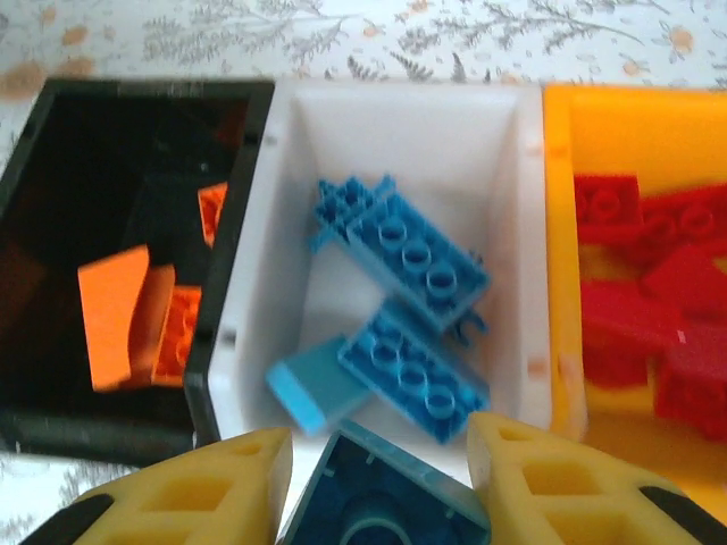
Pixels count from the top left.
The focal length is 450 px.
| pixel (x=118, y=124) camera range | 24 cm |
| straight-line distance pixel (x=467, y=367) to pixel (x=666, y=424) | 10 cm |
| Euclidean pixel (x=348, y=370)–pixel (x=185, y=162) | 16 cm |
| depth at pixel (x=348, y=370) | 20 cm |
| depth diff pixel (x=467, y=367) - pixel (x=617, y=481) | 14 cm |
